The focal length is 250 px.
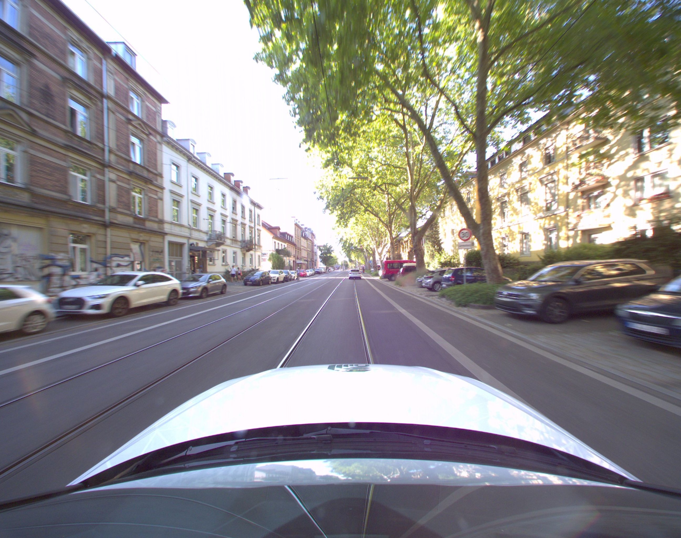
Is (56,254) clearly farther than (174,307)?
Yes

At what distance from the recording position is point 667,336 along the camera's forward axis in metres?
4.49

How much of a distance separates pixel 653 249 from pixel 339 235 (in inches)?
2119

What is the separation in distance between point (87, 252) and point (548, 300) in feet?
72.9

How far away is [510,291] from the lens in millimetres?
7593

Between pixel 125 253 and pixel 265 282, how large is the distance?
11857 millimetres

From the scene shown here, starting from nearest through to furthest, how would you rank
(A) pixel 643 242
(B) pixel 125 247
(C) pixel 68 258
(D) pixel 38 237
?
1. (A) pixel 643 242
2. (D) pixel 38 237
3. (C) pixel 68 258
4. (B) pixel 125 247

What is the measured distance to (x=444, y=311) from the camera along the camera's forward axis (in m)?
9.47

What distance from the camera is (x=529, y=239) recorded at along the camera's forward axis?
2435 cm

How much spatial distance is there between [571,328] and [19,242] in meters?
21.6

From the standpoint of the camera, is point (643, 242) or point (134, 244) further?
point (134, 244)

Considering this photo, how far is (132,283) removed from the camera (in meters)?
10.2

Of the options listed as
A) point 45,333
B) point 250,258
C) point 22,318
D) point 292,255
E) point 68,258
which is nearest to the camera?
point 22,318

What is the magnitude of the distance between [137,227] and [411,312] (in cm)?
1931

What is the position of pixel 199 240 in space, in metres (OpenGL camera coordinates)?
(-14.70, 2.69, -25.61)

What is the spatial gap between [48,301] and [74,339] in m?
2.36

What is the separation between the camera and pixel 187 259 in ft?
77.0

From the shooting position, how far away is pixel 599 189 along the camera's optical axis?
684 inches

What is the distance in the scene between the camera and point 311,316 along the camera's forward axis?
8.19 metres

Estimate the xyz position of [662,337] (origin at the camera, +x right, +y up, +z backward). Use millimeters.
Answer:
(5729, -1253, -4602)

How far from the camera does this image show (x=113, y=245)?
1597 centimetres

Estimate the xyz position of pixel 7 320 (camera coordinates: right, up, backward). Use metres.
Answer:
(-8.53, -1.33, -6.43)

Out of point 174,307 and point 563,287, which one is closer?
point 563,287
